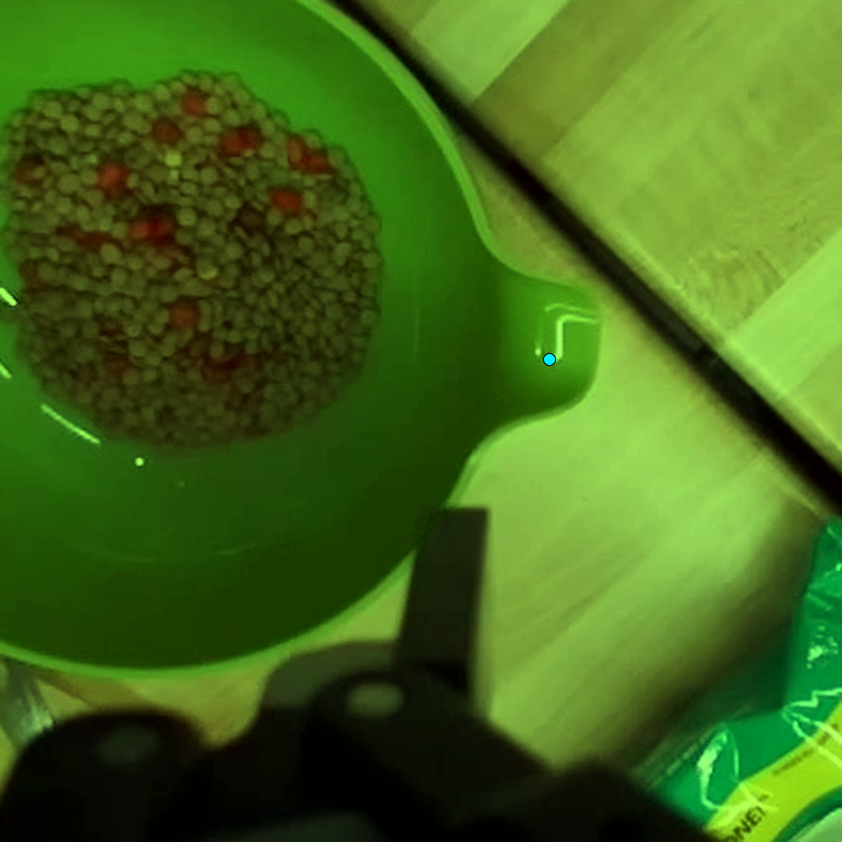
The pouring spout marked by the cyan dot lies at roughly 0.35 m from the camera.
